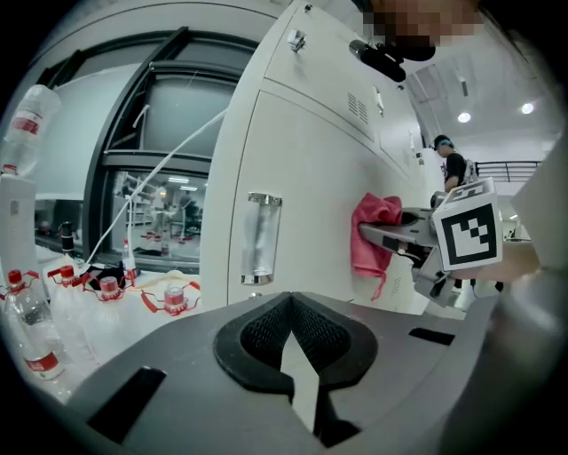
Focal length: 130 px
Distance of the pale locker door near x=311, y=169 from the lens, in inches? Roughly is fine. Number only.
7
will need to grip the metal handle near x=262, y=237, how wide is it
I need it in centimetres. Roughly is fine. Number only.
4
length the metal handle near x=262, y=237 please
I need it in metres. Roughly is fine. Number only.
0.11
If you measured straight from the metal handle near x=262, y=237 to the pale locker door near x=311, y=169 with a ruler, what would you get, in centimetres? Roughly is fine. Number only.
11
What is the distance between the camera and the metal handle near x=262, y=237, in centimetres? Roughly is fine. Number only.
15
